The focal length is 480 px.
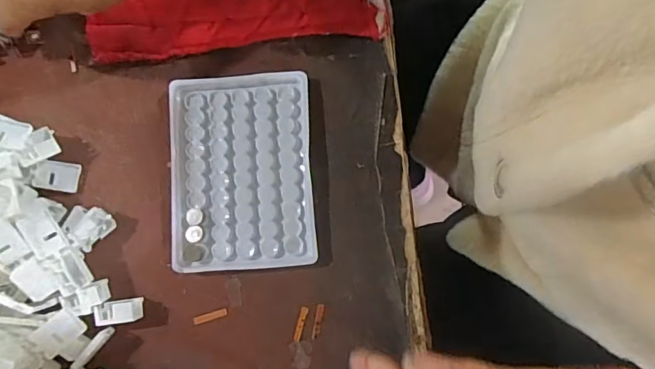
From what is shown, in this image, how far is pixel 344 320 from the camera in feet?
1.02

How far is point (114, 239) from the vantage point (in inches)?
12.77

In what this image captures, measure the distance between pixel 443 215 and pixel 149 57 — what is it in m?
0.60

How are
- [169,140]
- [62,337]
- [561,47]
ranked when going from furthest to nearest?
[169,140] → [62,337] → [561,47]

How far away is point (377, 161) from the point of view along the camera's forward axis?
326 mm

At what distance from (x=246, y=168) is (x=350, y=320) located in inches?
4.80

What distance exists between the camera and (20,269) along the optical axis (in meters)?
0.30

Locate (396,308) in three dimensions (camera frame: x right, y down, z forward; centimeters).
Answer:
(4.5, 8.0, 30.9)

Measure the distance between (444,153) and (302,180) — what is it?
0.692 ft

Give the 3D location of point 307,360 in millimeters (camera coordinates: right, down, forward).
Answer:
(-13, 112, 307)

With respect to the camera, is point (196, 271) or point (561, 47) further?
point (196, 271)

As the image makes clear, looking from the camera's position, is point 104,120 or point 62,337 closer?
point 62,337

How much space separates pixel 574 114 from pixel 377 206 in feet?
0.45

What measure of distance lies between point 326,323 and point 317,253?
46mm

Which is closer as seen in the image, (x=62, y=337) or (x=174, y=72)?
(x=62, y=337)

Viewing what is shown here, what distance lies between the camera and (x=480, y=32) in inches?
17.40

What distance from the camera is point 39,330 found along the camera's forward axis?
297 mm

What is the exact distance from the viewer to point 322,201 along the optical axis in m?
0.32

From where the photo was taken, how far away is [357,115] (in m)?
0.33

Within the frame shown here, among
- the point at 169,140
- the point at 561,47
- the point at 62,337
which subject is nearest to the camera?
the point at 561,47

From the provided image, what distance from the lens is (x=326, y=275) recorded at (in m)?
0.31

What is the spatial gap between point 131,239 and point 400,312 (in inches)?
7.29

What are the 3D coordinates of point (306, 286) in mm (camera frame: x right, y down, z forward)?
(-14, 67, 314)
